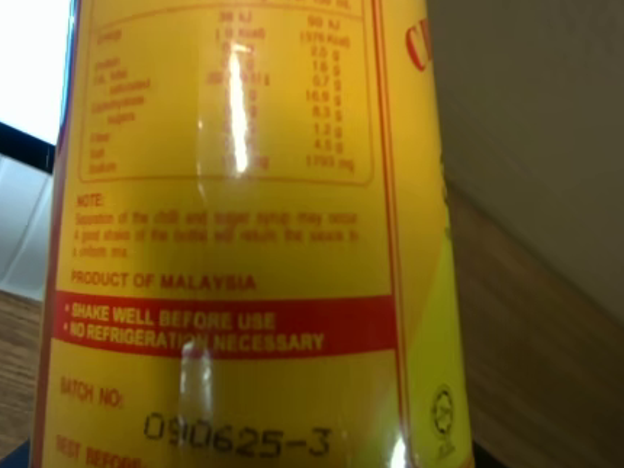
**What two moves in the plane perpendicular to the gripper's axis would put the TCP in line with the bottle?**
Translate 0 mm to the left and 35 mm up.

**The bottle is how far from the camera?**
Somewhere near 53 mm.

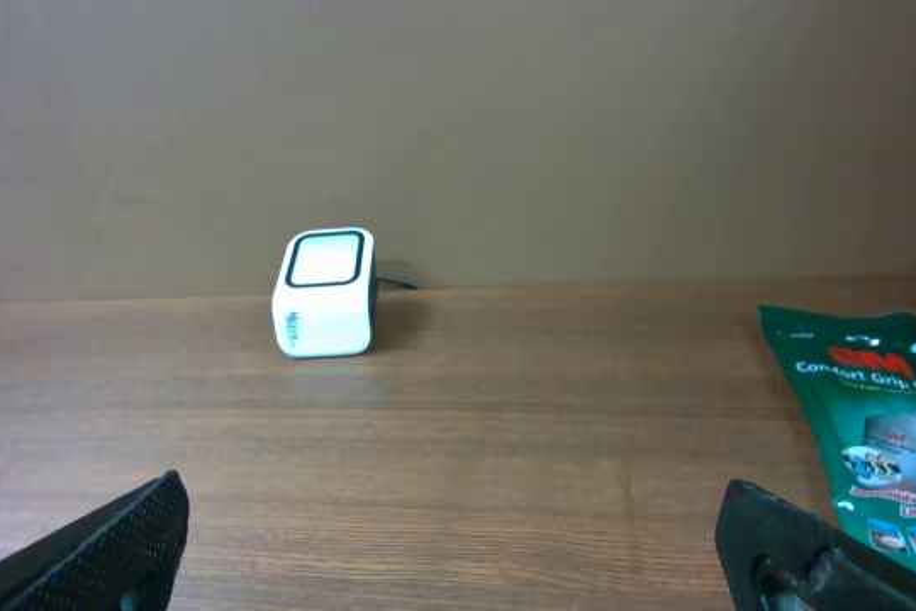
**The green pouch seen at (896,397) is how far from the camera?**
Somewhere near 392 mm.

